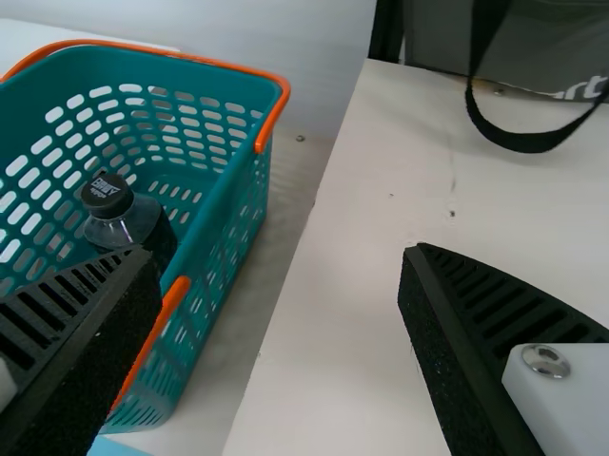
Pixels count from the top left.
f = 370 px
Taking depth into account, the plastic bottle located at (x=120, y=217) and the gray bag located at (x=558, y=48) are 40.9 cm apart.
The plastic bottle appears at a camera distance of 32.9 cm.
